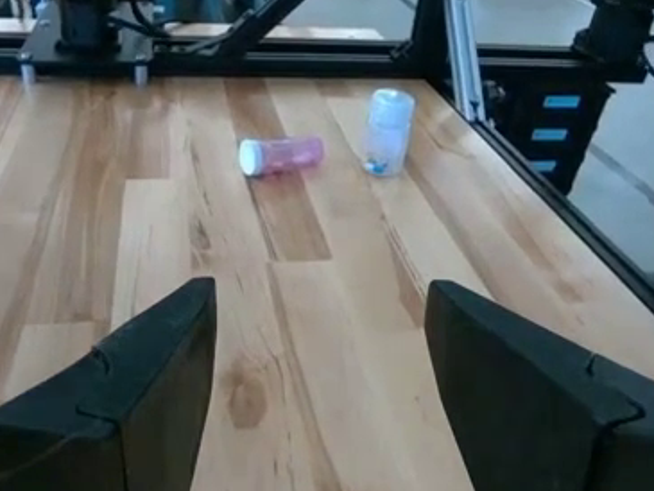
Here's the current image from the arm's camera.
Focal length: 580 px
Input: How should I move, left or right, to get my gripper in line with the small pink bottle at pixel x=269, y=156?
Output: Left.
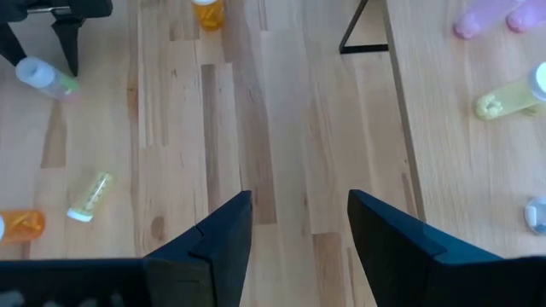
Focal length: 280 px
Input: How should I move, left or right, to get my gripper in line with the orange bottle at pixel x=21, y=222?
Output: Left.
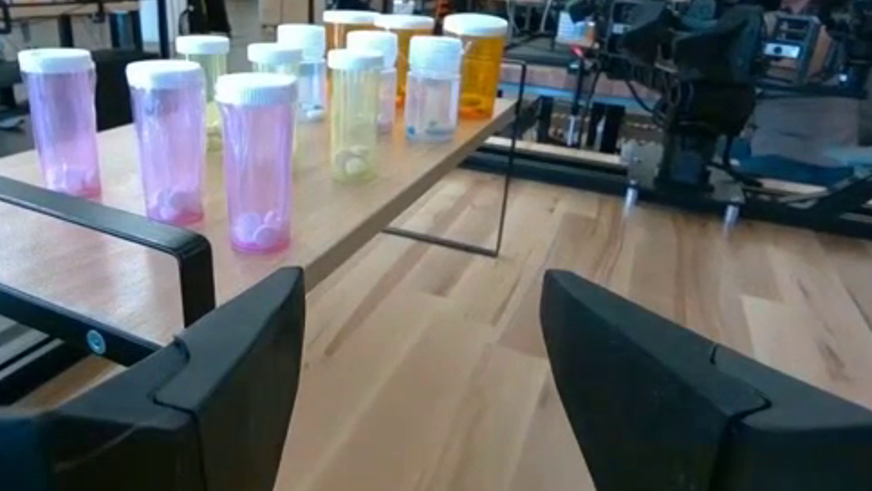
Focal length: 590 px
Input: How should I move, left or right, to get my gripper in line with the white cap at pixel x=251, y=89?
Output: Left.
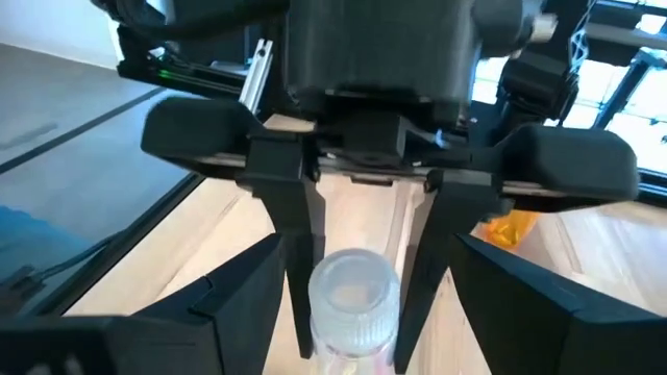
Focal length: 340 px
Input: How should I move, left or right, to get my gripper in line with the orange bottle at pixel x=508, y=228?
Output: Right.
